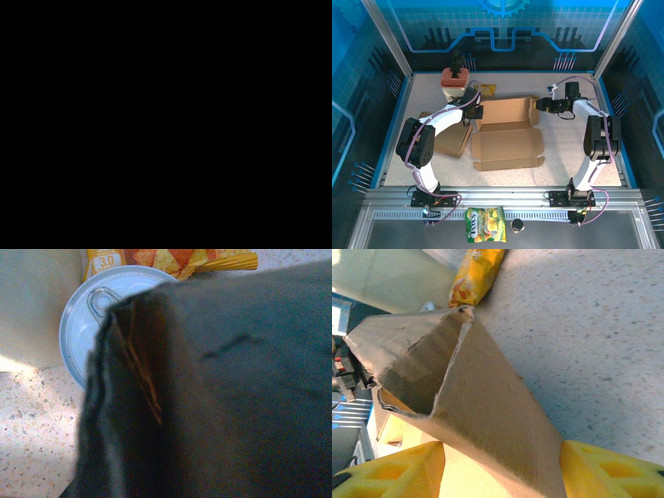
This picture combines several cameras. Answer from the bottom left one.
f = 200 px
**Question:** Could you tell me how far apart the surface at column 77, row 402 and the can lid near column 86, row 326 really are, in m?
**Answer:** Roughly 0.079 metres in a straight line.

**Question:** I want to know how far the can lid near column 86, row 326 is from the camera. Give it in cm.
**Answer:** The camera is 10.2 centimetres from the can lid near column 86, row 326.

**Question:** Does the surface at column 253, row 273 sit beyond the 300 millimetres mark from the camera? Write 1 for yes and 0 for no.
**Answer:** 0

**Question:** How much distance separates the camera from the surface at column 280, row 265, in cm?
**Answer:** It's roughly 18.2 centimetres from the lens.

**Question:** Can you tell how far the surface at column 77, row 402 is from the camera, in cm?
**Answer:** About 15.8 centimetres from the camera.

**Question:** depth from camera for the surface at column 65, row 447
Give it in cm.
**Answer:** Roughly 15.4 centimetres from the viewpoint.

